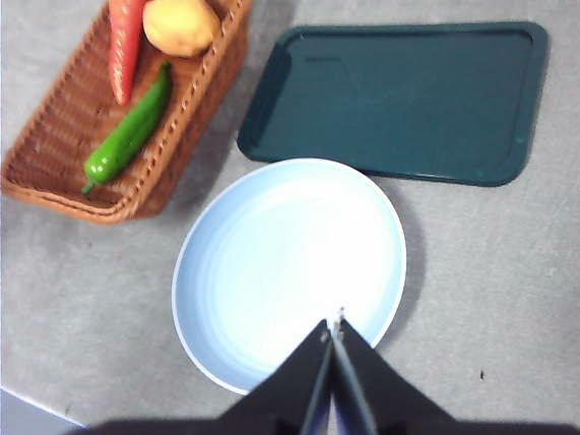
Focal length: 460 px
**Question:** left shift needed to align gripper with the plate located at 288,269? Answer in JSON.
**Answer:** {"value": true}

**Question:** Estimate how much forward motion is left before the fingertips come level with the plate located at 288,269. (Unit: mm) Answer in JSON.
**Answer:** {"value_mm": 250}

